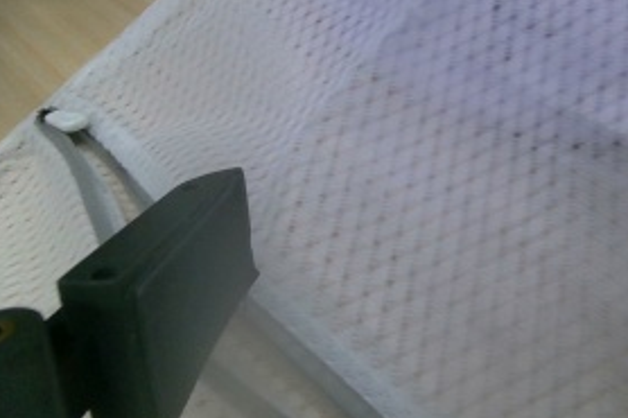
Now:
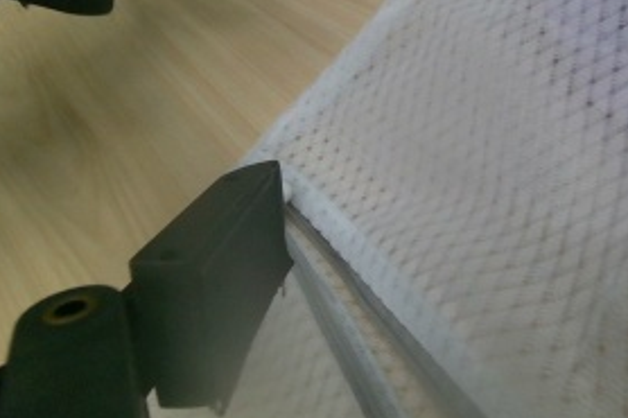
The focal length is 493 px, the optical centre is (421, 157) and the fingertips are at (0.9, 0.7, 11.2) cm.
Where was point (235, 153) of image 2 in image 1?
[42, 97]
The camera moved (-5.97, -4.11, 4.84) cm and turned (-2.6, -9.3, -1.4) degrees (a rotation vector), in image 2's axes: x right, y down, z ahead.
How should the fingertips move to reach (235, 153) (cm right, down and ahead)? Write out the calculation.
Same point in image 1: (42, 97)
Lens distortion: small
Without the rotation = (42, 97) rotated by (2.6, 9.3, 1.4) degrees = (156, 74)
Shift in x = 156 − 235 = -79 px
Pixels from centre = 156 − 421 = -265 px
Depth = (focal length × move right − pixels from centre × move ahead) ÷ shift = (493 × (-5.97) − (-265) × 4.84) ÷ (-79) = (-2943.21 − (-1282.6)) ÷ (-79) = -1660.61 ÷ (-79) = 21.0 cm
Right of the camera = (x − centre x) × depth ÷ focal length = (235 − 421) × 21.0 ÷ 493 = -7.9 cm
Down from the camera = (y − centre y) × depth ÷ focal length = (153 − 157) × 21.0 ÷ 493 = -0.2 cm
Offset = (right, down, depth) − fingertips = (-7.9, -0.2, 21.0) − (0.9, 0.7, 11.2) = (-8.8, -0.9, 9.8) cm
If I closed now, would that point be between the fingertips? no
